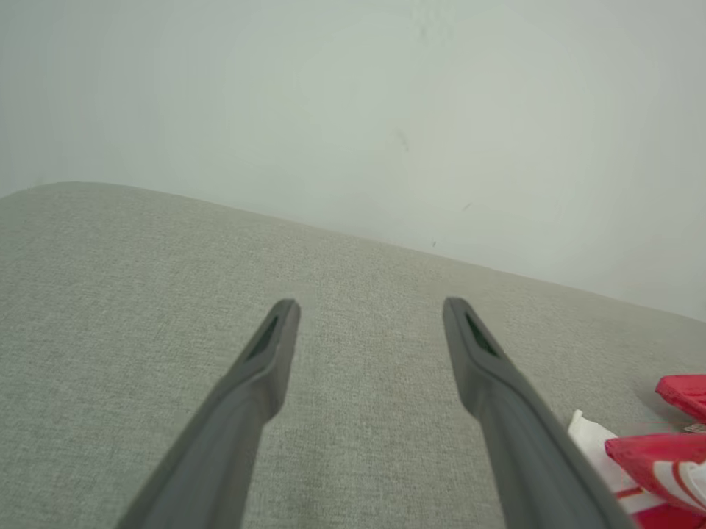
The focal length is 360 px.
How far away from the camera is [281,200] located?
681 mm

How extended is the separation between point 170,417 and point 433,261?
1.044ft

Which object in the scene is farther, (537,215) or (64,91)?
(537,215)

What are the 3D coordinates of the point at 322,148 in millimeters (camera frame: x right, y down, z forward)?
(-54, -203, 633)

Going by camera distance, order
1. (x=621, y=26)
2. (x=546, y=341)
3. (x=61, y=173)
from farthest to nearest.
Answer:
1. (x=61, y=173)
2. (x=621, y=26)
3. (x=546, y=341)

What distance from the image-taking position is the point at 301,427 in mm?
194

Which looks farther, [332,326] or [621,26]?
[621,26]

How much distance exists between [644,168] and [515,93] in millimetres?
319

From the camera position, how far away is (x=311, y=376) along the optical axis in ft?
0.729

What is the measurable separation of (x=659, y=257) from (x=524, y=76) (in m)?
0.542

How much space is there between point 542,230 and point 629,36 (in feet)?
1.184

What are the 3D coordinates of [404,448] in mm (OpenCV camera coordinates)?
(28, 100, 198)

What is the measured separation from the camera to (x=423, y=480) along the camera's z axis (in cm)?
18.6

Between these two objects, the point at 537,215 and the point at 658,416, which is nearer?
the point at 658,416

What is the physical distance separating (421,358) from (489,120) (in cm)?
51.6

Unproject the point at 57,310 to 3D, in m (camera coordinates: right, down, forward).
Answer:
(-0.182, 0.029, 0.223)

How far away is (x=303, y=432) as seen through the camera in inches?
7.57

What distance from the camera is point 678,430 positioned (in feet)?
0.873

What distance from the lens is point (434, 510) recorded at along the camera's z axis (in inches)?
6.93

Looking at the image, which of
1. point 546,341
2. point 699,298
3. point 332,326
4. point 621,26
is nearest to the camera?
point 332,326

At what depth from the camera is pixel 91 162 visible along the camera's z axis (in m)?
0.633

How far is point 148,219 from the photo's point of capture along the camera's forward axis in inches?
13.55

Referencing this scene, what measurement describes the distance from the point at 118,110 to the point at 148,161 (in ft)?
0.295
